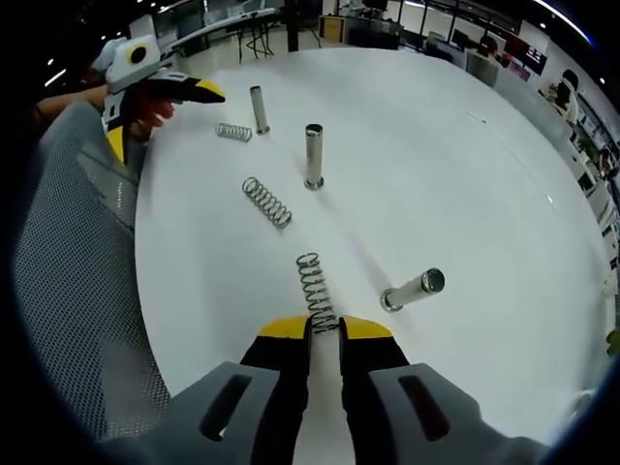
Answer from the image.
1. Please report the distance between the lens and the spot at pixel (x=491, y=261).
around 0.135 m
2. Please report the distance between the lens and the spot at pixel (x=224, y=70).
around 0.388 m
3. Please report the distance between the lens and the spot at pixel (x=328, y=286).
around 0.130 m
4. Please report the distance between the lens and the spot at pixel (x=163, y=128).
around 0.251 m
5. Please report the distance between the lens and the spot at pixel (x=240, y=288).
around 0.129 m
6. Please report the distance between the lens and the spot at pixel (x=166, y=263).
around 0.136 m
